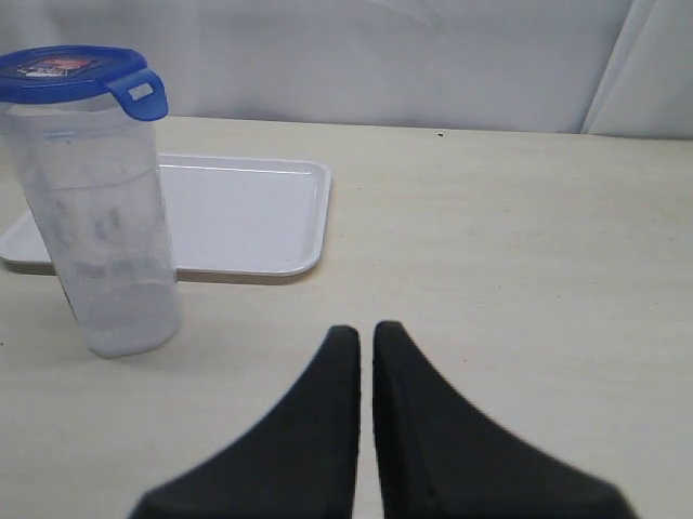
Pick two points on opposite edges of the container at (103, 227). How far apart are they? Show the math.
Physical size ≈ 19.7 cm
Edges: (80, 46), (97, 353)
Size in pixels = √((97 - 80)² + (353 - 46)²) = 307 px
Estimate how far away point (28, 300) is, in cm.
41.0
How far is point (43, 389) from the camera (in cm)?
34.3
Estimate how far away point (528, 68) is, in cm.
69.6
